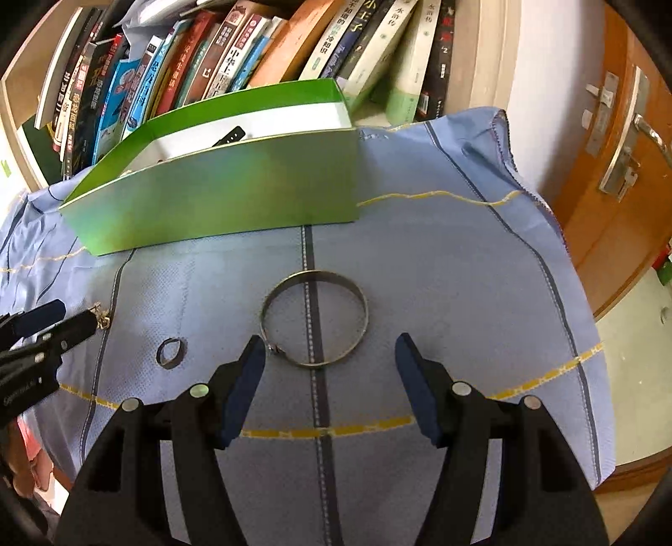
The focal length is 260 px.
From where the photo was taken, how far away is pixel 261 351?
0.110 m

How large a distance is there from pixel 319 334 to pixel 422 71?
1.089 feet

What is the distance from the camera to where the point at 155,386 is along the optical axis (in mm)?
120

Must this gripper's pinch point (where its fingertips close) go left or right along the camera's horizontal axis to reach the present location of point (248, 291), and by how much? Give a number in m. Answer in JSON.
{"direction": "left", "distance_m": 0.054}

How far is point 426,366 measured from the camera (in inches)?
3.46

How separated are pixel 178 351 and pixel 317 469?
10.6 centimetres

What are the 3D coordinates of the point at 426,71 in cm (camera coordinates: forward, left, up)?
(24.7, -12.5, 26.8)

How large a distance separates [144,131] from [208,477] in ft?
1.342

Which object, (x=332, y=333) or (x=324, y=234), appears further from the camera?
(x=324, y=234)

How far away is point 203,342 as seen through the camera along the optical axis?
0.454 ft

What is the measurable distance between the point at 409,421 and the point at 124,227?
25.1cm

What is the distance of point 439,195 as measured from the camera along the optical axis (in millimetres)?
207

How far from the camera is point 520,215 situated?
0.185 m

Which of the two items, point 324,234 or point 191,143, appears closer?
point 324,234

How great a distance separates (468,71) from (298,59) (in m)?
0.207

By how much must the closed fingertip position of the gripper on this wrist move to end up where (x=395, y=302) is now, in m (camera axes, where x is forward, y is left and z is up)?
(0.018, -0.036, 0.020)

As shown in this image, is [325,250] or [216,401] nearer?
[216,401]

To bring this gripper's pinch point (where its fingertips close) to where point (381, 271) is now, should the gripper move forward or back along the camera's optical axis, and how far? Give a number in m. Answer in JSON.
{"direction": "forward", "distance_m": 0.032}

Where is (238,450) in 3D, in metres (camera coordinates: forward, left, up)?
(0.101, 0.046, -0.087)

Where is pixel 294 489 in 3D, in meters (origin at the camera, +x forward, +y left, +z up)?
(0.088, 0.017, -0.099)

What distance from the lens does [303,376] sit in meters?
0.125

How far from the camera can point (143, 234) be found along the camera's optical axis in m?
0.177

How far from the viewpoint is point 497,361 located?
0.379ft

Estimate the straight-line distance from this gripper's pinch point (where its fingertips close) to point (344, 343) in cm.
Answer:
0.8

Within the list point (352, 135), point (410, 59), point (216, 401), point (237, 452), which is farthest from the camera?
point (410, 59)

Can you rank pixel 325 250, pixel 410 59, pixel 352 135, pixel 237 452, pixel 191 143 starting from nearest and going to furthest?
pixel 237 452 → pixel 352 135 → pixel 325 250 → pixel 410 59 → pixel 191 143

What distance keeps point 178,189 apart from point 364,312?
0.488 ft
